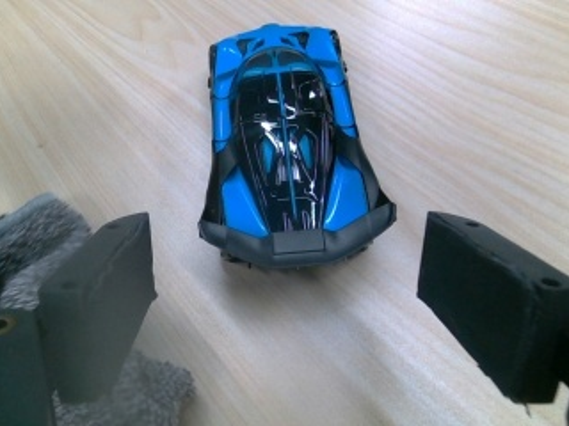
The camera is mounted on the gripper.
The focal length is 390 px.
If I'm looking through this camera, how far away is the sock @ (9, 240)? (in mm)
~148 mm

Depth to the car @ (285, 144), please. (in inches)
~6.1 in

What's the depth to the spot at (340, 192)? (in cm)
~14.4 cm

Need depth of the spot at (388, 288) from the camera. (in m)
~0.154 m

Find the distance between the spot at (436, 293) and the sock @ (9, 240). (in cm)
~15.7 cm

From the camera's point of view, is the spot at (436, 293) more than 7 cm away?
Yes

